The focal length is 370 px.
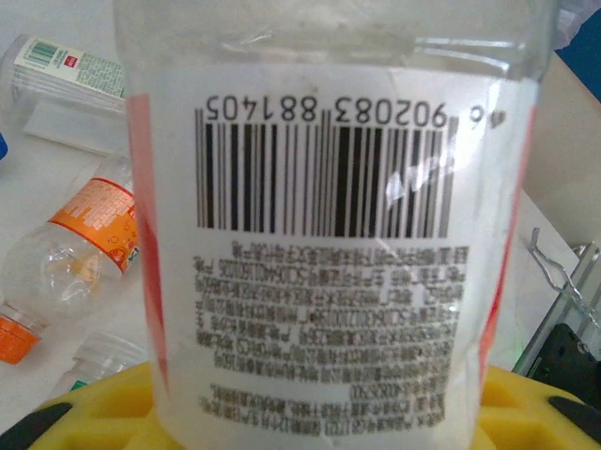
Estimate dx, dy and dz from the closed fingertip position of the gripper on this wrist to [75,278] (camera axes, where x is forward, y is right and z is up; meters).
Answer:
(0.116, -0.131, 0.004)

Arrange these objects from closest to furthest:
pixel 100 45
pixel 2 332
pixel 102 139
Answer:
pixel 2 332 → pixel 102 139 → pixel 100 45

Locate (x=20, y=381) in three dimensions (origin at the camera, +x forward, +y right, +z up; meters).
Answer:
(0.219, -0.168, -0.094)

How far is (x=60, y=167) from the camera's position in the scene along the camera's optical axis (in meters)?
0.284

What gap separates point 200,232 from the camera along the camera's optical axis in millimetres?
47

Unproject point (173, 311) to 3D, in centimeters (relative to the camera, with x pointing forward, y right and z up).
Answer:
(5.1, -1.8, -1.2)

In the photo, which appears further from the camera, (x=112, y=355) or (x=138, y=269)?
(x=138, y=269)

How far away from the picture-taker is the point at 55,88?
0.249m

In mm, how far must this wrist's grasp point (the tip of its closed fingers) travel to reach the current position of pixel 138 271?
219

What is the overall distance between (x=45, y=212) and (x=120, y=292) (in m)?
0.080

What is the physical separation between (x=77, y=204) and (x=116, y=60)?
19.6 centimetres

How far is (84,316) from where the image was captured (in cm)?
22.7

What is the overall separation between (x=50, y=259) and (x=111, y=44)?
9.82 inches

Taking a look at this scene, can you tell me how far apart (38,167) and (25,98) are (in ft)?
0.168

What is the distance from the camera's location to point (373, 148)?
0.043 metres

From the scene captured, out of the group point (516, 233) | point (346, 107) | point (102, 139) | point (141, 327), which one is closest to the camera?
point (346, 107)

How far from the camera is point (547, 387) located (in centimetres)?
6.7

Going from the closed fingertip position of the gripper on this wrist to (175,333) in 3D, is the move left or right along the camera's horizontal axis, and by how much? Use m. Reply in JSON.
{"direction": "left", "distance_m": 0.019}

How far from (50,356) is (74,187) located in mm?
124

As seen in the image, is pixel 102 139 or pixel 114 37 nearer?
pixel 102 139

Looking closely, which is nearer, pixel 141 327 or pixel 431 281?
pixel 431 281

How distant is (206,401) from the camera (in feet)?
0.164

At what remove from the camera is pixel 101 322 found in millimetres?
250

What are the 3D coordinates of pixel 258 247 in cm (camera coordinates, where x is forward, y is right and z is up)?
(4.5, -0.5, -0.3)

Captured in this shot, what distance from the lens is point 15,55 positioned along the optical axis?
24.1 centimetres

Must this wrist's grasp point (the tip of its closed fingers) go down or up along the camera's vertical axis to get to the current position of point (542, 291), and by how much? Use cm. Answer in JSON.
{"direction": "down", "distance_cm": 5.2}

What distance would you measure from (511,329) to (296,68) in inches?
18.38
